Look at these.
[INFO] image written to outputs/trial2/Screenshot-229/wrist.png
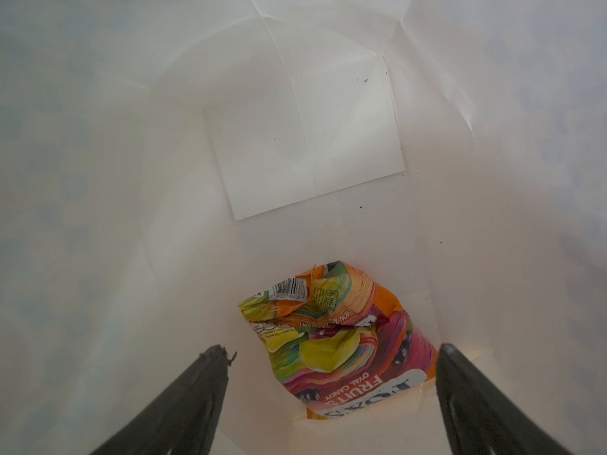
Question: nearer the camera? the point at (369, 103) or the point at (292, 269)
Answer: Looks like the point at (369, 103).

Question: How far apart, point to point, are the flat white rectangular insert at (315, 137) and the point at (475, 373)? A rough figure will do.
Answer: Roughly 176 millimetres.

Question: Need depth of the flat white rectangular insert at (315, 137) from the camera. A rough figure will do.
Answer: 204 millimetres, roughly.

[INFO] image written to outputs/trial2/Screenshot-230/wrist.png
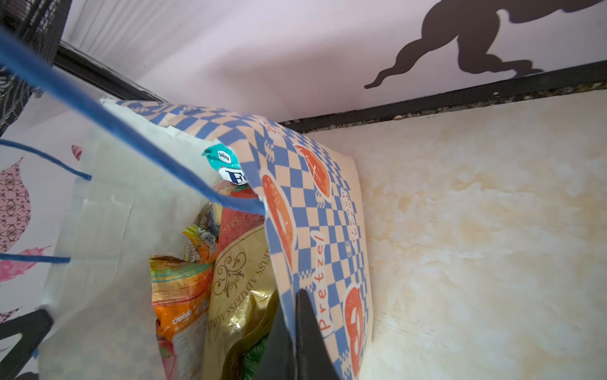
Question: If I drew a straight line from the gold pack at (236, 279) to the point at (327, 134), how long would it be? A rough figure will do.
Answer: Best guess: 277 millimetres.

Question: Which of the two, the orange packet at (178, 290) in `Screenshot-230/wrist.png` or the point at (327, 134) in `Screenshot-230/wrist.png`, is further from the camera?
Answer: Farther: the point at (327, 134) in `Screenshot-230/wrist.png`

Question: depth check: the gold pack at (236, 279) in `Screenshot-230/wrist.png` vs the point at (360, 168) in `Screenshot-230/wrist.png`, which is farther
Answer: The point at (360, 168) in `Screenshot-230/wrist.png`, by depth.

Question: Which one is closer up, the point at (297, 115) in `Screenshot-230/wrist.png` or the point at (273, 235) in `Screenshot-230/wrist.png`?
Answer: The point at (273, 235) in `Screenshot-230/wrist.png` is closest.

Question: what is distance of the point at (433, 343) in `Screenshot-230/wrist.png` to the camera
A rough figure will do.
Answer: Maybe 220 millimetres.

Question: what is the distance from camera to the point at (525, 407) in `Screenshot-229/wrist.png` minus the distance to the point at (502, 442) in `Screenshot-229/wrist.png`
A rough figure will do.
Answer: About 120 millimetres.

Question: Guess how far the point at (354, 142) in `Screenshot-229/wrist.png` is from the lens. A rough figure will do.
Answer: 201 millimetres.

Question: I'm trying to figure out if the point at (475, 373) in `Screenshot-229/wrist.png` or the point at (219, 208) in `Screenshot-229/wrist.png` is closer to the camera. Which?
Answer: the point at (475, 373) in `Screenshot-229/wrist.png`

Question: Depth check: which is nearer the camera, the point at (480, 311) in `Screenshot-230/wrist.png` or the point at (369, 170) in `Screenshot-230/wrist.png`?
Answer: I'd say the point at (480, 311) in `Screenshot-230/wrist.png`.

